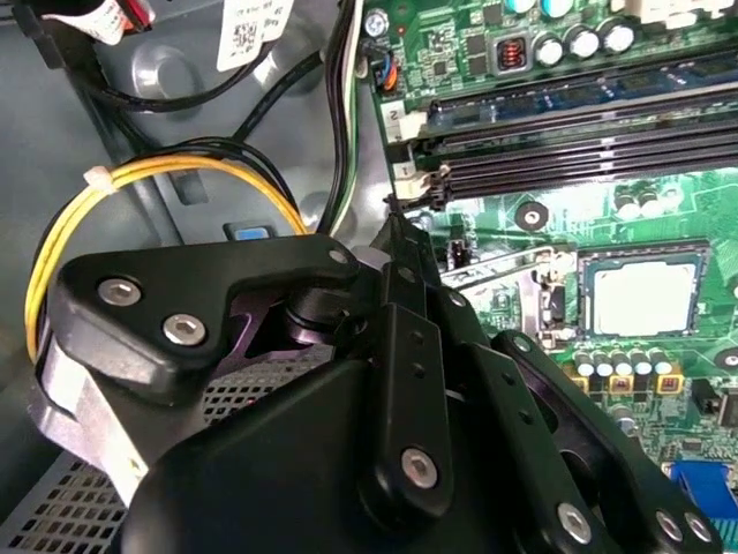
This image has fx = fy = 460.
Guess how far point [156, 488] is from the lens. 2.1 inches
Tell me the distance between the camera and point [517, 44]. 5.2 inches
What's the distance to point [156, 334] from the camera position? 2.8 inches
Checking: how far is point [156, 334] from point [517, 44]? 4.9 inches
Tell me the distance from the viewpoint to point [615, 414]. 8.2 inches
I want to know how far point [678, 203] is from the camera. 6.1 inches
Depth to point [509, 191], please. 6.3 inches
